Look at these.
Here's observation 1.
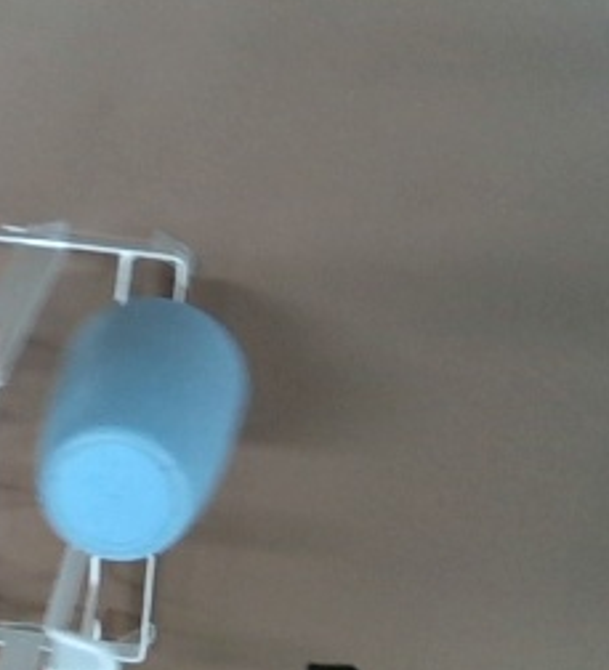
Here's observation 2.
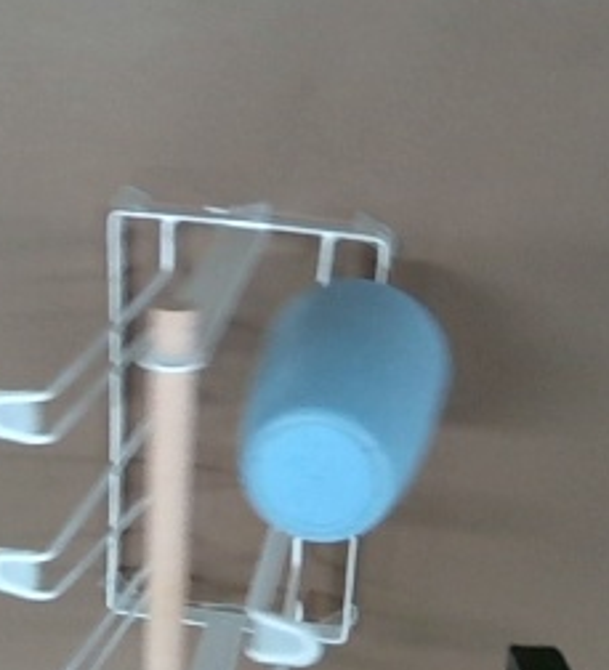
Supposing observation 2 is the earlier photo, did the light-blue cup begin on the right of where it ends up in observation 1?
Yes.
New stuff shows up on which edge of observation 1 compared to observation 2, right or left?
Right.
